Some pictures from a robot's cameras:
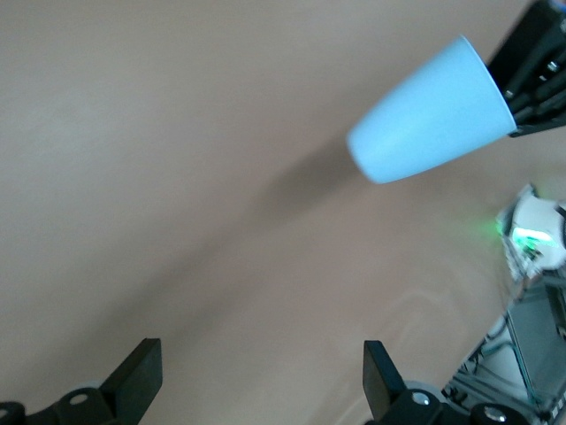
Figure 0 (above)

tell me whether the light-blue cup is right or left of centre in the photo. Right
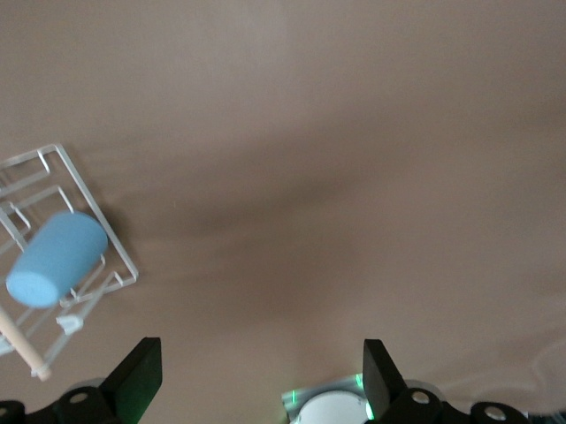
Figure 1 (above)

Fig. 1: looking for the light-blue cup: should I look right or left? Left
